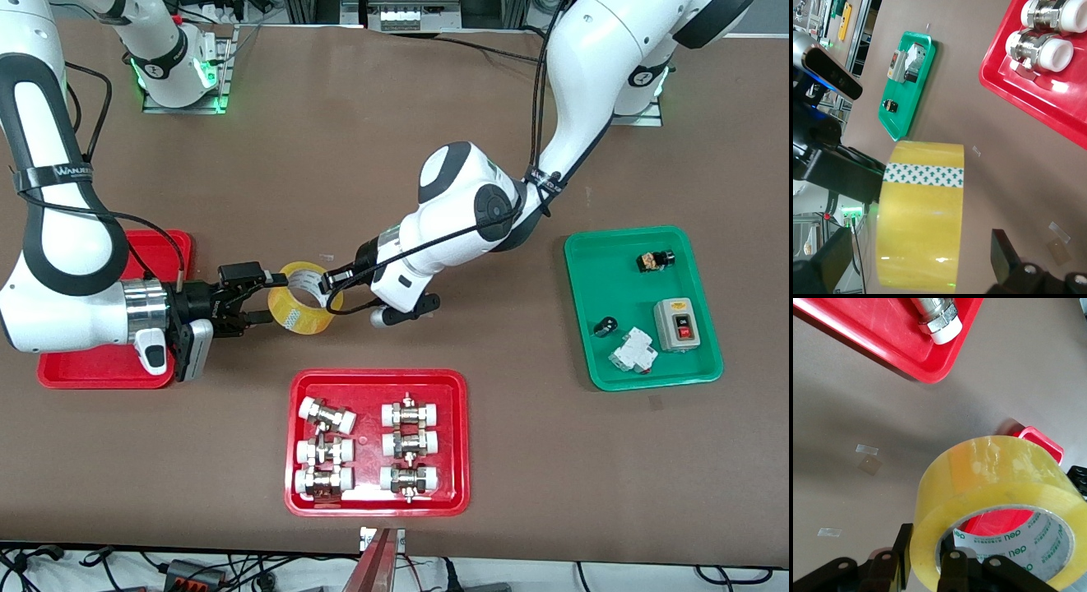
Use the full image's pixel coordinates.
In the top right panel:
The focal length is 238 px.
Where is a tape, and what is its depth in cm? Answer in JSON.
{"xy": [920, 214], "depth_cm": 14.2}
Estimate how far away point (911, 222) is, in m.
0.14
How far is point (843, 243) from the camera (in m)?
0.14
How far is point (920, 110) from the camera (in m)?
0.70
